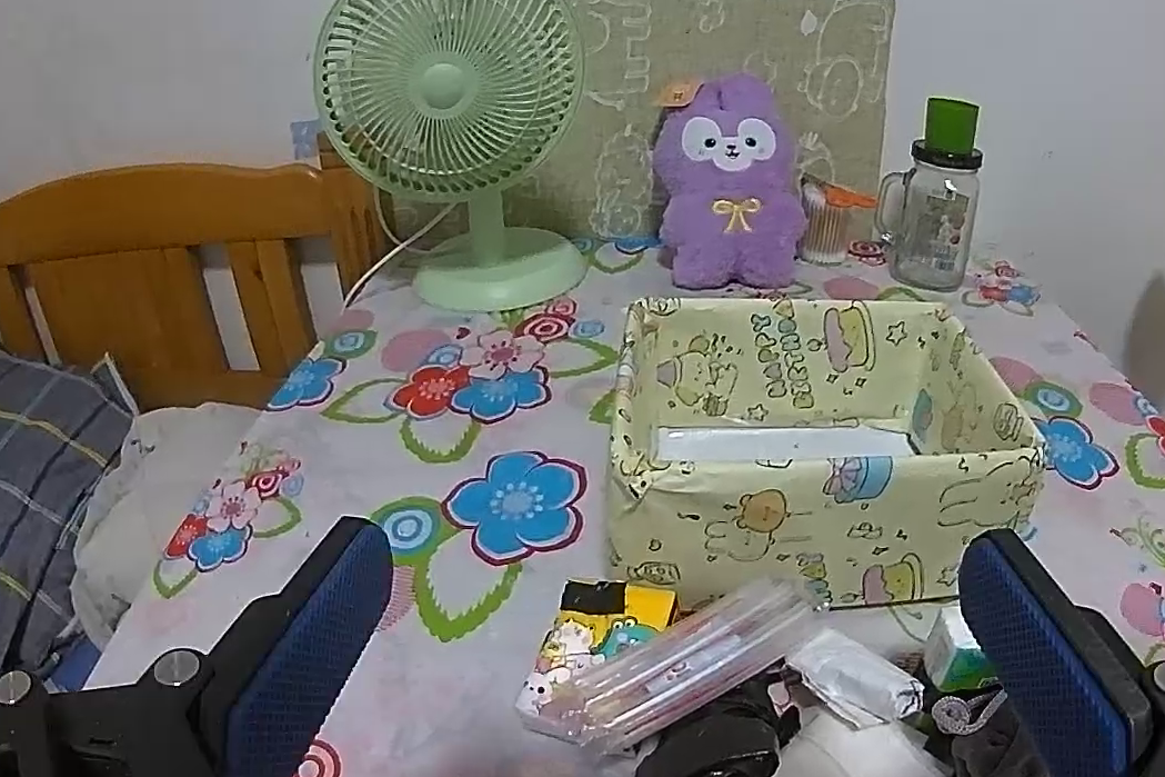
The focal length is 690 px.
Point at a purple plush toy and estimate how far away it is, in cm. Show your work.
Pixel: (723, 155)
Endpoints: (667, 190), (793, 177)
Size in the image = sqrt((793 - 667)^2 + (190 - 177)^2) = 127 px
Physical size: about 12.3 cm
Depth = focal length * physical size / size in the image = 690 * 12.3 / 127 = 66.8 cm
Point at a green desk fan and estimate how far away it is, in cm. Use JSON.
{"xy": [452, 55], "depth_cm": 45.6}
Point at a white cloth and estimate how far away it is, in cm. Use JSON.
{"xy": [174, 451], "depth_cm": 52.2}
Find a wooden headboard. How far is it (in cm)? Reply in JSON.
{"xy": [107, 246], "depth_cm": 69.7}
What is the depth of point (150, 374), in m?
0.793
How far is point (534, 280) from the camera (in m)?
0.623
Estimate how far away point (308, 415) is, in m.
0.450
